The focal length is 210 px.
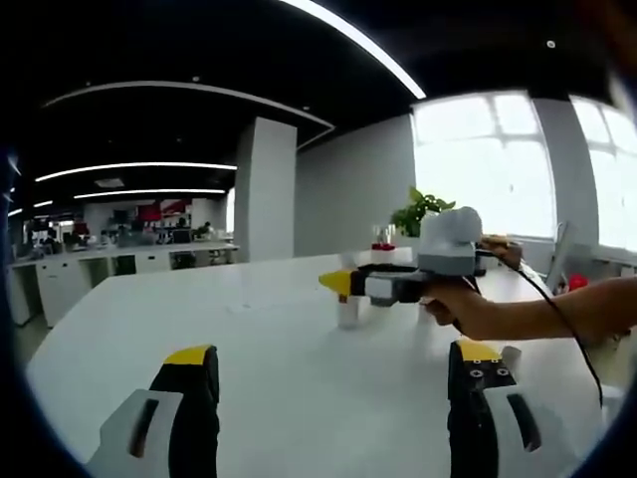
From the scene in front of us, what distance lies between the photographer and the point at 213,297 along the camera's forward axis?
454 millimetres

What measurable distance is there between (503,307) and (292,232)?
2.947m

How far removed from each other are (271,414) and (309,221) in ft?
12.176

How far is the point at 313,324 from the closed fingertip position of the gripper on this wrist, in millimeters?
232

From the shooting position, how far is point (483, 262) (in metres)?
0.739

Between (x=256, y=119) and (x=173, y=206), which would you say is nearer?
(x=256, y=119)

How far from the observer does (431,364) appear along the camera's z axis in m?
0.208

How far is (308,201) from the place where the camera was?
378.0cm

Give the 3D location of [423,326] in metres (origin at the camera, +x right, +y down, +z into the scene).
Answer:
(0.160, 0.127, 0.318)

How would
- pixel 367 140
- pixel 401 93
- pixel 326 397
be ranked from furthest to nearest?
1. pixel 367 140
2. pixel 401 93
3. pixel 326 397

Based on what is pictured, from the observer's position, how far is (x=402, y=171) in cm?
240.3

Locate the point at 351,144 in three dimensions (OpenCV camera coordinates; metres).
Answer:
(0.347, -1.652, 2.956)

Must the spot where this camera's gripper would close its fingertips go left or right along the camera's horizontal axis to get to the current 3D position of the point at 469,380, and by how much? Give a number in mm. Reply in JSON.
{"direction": "right", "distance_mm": 56}

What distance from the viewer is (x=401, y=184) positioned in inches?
95.53

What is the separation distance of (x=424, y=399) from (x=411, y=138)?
278.5cm

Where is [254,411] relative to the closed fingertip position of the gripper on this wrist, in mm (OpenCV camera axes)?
(-65, 93, 15)

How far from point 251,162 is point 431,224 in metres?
2.807

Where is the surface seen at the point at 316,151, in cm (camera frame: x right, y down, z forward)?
(-24.7, -183.5, 356.7)

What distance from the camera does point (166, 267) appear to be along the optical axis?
1633mm

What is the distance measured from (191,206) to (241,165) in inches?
102.69

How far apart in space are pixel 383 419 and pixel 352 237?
2960 mm

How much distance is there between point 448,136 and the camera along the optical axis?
6.340 ft

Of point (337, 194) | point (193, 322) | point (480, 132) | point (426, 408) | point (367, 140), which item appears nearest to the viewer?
point (426, 408)

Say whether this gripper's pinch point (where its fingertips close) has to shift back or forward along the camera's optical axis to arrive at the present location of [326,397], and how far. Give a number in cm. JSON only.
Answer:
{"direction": "forward", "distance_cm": 4.4}

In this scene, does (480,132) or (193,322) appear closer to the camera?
(193,322)

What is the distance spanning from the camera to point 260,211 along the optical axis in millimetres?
2644

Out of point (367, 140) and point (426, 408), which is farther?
point (367, 140)
